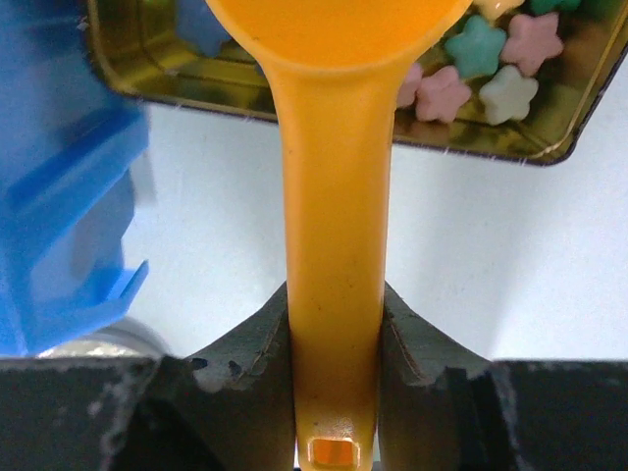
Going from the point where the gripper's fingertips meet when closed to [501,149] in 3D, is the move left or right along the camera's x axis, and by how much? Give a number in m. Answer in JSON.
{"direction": "right", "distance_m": 0.063}

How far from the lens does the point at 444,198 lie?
0.217 m

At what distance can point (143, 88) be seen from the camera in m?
0.144

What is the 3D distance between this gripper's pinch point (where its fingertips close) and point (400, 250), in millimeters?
94

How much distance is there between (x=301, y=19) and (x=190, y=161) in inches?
5.60

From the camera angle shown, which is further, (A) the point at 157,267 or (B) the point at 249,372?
(A) the point at 157,267

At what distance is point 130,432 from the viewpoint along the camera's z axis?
3.9 cm

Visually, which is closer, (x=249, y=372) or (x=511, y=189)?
(x=249, y=372)

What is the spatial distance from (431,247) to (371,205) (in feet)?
0.494

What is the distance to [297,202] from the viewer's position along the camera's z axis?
0.303 feet

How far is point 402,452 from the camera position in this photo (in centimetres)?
7.0

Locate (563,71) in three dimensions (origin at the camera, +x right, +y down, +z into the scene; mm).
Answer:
(100, -66, 162)

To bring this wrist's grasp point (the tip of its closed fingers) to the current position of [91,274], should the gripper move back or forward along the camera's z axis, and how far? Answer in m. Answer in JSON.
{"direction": "forward", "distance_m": 0.021}

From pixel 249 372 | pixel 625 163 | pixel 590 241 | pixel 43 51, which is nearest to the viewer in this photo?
pixel 249 372

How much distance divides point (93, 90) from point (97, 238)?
2.23 inches

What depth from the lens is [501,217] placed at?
22.3 centimetres

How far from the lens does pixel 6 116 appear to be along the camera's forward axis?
10.9 cm

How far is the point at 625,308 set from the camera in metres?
0.256

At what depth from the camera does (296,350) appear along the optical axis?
0.106m

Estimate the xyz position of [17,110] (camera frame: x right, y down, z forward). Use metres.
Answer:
(-0.077, -0.033, 0.114)

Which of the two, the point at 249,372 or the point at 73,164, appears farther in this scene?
the point at 73,164

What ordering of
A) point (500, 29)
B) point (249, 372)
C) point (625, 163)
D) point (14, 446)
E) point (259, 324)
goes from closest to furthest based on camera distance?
1. point (14, 446)
2. point (249, 372)
3. point (259, 324)
4. point (500, 29)
5. point (625, 163)

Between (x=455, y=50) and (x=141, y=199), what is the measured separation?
16.3 cm

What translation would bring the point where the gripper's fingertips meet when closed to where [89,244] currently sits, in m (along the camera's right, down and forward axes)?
(-0.093, -0.015, 0.016)

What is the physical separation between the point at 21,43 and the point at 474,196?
0.633ft

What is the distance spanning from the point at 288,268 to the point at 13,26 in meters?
0.093

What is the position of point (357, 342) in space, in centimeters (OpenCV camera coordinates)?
(1.1, 2.6, 10.3)
